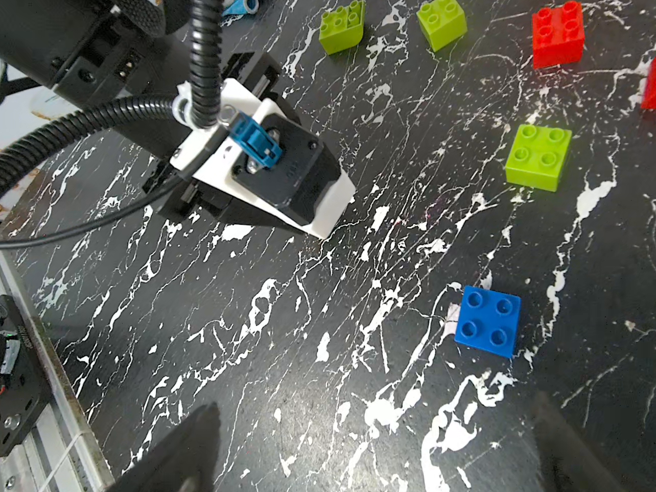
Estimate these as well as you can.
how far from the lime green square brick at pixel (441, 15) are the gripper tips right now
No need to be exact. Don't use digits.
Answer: Two hundred ninety-seven millimetres
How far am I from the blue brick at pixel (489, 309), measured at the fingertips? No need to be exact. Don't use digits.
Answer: One hundred nineteen millimetres
